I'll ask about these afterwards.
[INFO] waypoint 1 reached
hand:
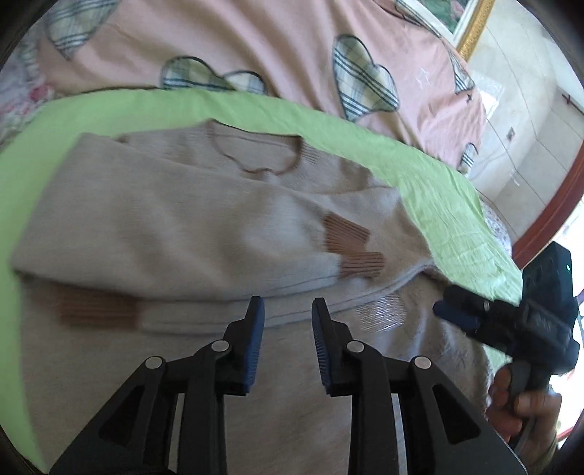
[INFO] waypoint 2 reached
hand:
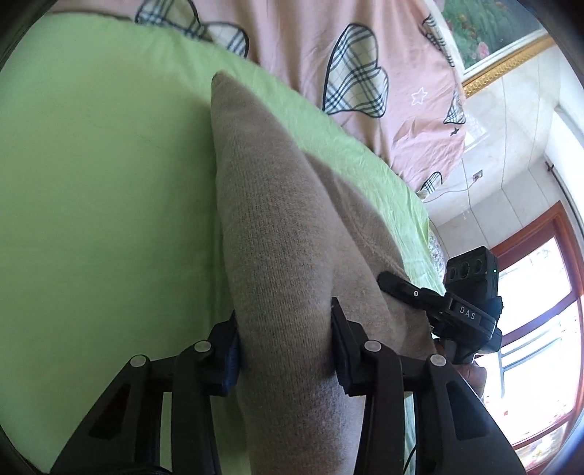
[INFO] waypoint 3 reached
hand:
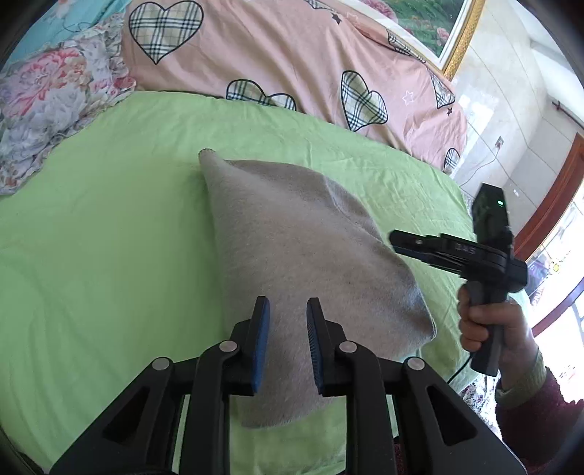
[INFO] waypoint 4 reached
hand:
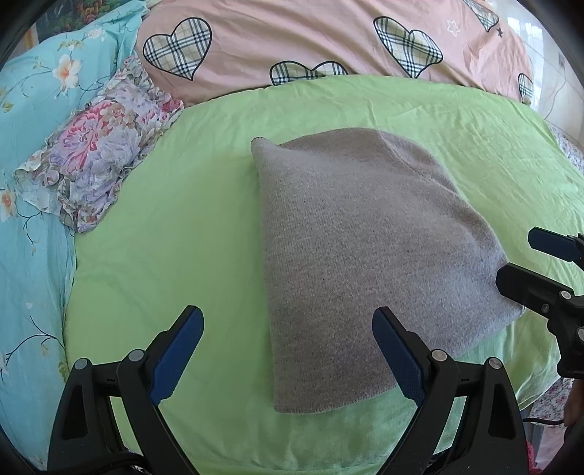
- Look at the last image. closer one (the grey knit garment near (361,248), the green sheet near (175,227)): The grey knit garment
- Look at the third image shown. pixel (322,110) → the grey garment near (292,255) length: 21.7 in
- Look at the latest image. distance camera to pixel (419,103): 15.2 in
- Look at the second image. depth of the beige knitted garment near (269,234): 4.1 in
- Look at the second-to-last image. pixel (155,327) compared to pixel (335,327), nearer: Pixel (335,327)
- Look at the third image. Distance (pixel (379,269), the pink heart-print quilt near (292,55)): 21.1 in
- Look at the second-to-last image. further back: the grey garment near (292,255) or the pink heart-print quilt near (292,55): The pink heart-print quilt
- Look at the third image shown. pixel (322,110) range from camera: 22.1 in
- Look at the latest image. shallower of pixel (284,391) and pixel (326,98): Pixel (284,391)
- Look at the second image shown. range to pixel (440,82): 14.1 in
